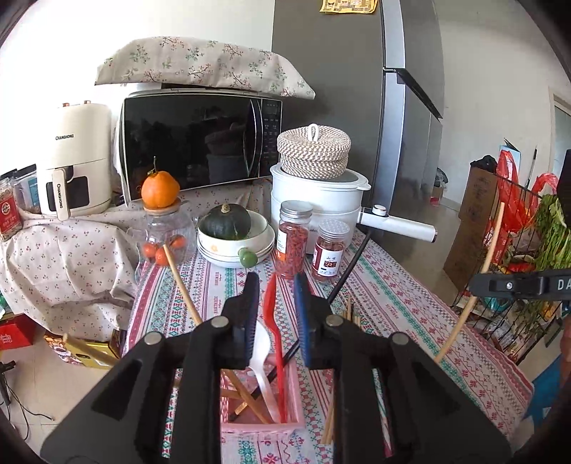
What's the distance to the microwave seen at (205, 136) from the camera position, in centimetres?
The microwave seen at (205, 136) sits about 49.5 centimetres away.
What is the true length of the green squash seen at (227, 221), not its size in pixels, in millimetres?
106 millimetres or so.
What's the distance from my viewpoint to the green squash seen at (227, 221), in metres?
Approximately 0.427 metres.
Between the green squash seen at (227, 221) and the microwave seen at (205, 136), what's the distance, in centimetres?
About 23.8 centimetres apart.
